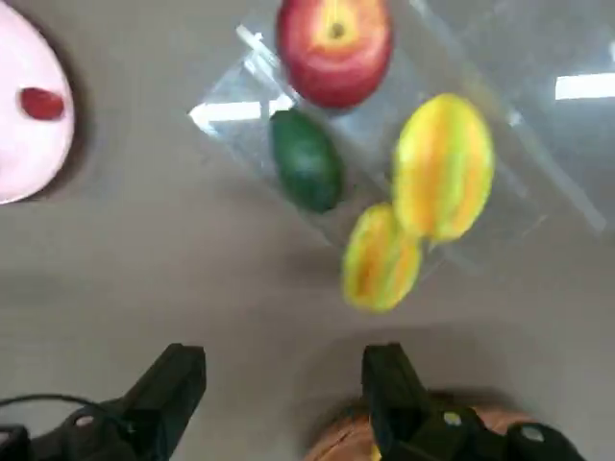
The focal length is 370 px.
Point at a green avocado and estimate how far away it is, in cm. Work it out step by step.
Location: (308, 162)
Edges: (294, 108), (321, 212)
Apparent span = √((321 − 294)² + (212 − 108)²) = 107 px
True span ≈ 9.3 cm
Depth = focal length × true span ÷ apparent span = 370 × 9.3 ÷ 107 = 32.2 cm
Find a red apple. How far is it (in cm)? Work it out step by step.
Location: (333, 42)
Edges: (280, 54), (390, 54)
Apparent span = 390 − 280 = 110 px
True span ≈ 6.7 cm
Depth = focal length × true span ÷ apparent span = 370 × 6.7 ÷ 110 = 22.5 cm
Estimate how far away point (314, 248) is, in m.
0.42
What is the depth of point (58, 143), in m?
0.37
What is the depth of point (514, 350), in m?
0.45
